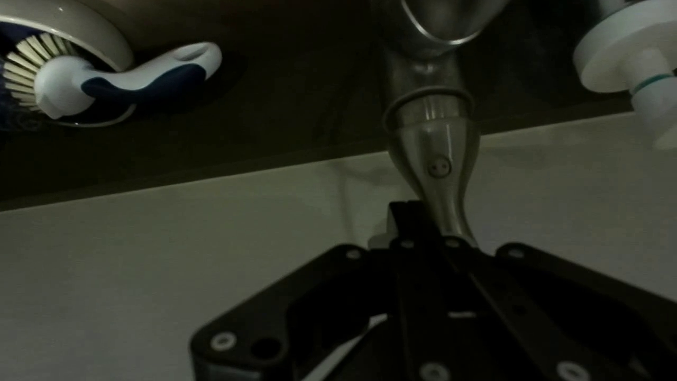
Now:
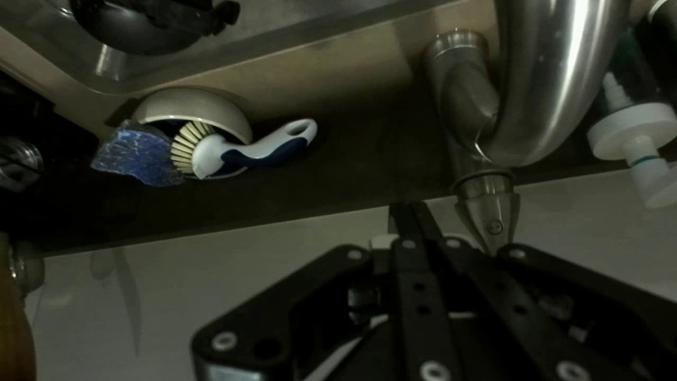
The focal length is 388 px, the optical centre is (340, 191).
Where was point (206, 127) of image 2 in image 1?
[60, 44]
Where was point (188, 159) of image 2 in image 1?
[30, 87]
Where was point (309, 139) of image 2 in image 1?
[208, 70]
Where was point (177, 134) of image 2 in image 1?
[13, 51]
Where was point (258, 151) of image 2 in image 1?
[133, 81]
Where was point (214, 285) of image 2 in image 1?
[87, 266]
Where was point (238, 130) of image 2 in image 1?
[104, 50]
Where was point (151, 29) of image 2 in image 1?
out of view
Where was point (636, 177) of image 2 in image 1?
[642, 105]
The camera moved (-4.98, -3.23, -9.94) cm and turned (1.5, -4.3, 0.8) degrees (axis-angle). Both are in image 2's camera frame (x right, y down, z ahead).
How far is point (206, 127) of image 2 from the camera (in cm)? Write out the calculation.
Match in image 1: (60, 44)
Lens distortion: small
With the camera's turn undone = (60, 44) rotated by (-1.5, 4.3, -0.8) degrees = (103, 66)
Parallax in x = 103 - 206 = -103 px
Pixels from centre = 103 - 340 = -237 px
Depth = (focal length * move right - pixels from centre * move ahead) / parallax = (388 * (-4.98) - (-237) * (-9.94)) / (-103) = (-1932.24 - 2355.78) / (-103) = -4288.02 / (-103) = 41.6 cm
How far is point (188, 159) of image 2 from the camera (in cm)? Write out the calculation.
Match in image 1: (30, 87)
Lens distortion: small
With the camera's turn undone = (30, 87) rotated by (-1.5, 4.3, -0.8) degrees = (76, 107)
Parallax in x = 76 - 188 = -112 px
Pixels from centre = 76 - 340 = -264 px
Depth = (focal length * move right - pixels from centre * move ahead) / parallax = (388 * (-4.98) - (-264) * (-9.94)) / (-112) = (-1932.24 - 2624.16) / (-112) = -4556.4 / (-112) = 40.7 cm
